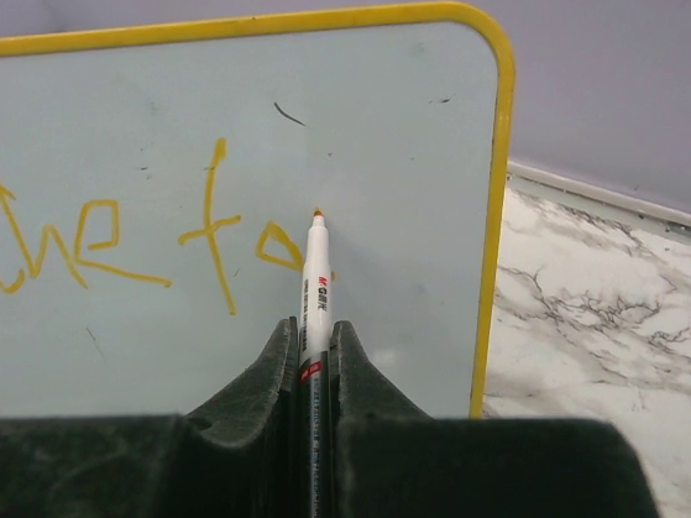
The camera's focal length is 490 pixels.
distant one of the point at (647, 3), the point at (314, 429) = the point at (647, 3)
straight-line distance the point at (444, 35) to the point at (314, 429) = 133 millimeters
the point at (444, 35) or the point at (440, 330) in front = the point at (444, 35)
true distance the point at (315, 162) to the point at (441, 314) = 86 millimeters
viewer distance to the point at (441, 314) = 214 millimeters
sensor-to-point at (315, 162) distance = 186 millimeters
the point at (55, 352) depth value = 245 millimeters
